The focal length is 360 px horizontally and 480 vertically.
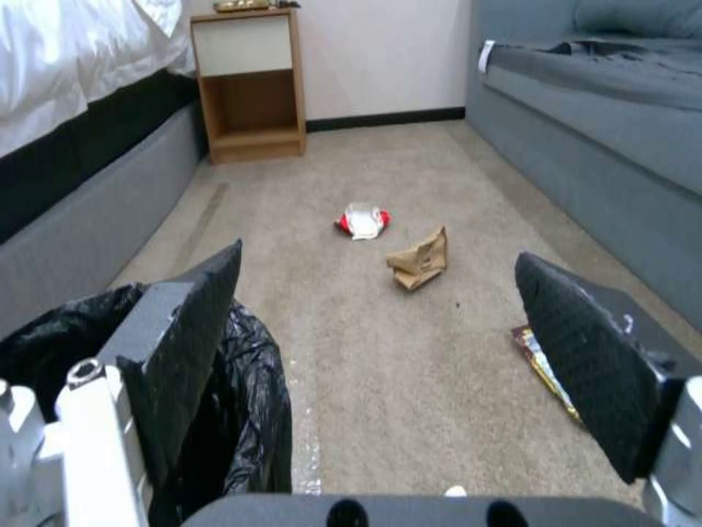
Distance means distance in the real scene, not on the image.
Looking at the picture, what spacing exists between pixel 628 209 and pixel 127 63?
1290 millimetres

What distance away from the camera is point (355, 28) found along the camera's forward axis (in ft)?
5.578

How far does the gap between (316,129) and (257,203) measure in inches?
29.88

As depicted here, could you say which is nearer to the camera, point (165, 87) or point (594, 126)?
point (594, 126)

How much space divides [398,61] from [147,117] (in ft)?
3.768

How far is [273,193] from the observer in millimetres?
1275

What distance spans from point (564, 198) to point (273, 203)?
0.902 m

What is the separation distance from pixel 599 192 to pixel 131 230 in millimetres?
1231

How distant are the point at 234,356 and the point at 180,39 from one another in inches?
50.21

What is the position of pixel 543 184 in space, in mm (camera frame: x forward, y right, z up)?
(1140, 615, 187)

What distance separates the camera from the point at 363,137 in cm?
172.9

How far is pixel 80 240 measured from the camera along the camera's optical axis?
0.803 m

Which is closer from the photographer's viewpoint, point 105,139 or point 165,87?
point 105,139

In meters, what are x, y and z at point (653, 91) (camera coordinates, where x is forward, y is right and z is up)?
(0.715, 0.607, 0.258)

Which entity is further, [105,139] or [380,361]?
[105,139]

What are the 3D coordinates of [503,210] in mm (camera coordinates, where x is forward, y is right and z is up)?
(1087, 463, 120)

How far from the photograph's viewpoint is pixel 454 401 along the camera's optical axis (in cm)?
58.6

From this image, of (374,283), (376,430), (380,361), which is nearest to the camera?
(376,430)

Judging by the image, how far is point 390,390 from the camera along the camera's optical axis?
608 mm

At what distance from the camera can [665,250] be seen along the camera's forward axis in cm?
71.3

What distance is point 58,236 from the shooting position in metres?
0.742

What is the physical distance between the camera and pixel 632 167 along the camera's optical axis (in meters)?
0.768

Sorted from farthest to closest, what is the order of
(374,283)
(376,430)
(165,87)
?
1. (165,87)
2. (374,283)
3. (376,430)
